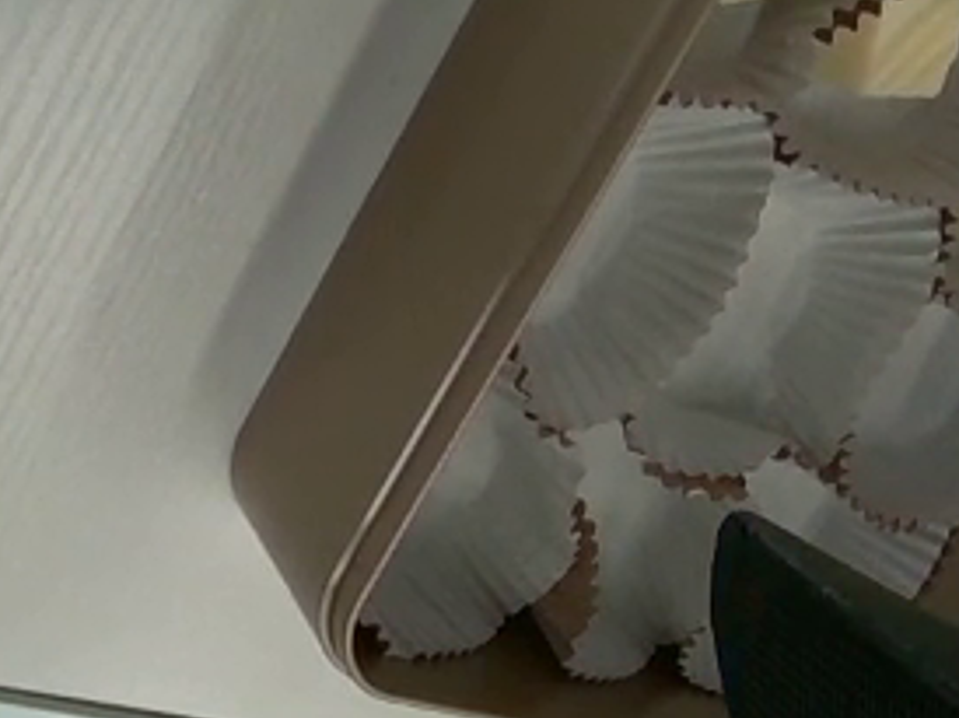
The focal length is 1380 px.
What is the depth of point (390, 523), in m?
0.24
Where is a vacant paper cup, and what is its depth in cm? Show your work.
Position in the image: (645, 281)
Endpoints: (555, 424), (746, 114)
Span in the image = sqrt((746 - 555)^2 + (424 - 114)^2) = 364 px
True span: about 7.3 cm
Distance from the camera = focal length * true span / span in the image = 1380 * 7.3 / 364 = 27.7 cm
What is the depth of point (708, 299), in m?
0.28
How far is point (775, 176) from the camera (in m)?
0.28
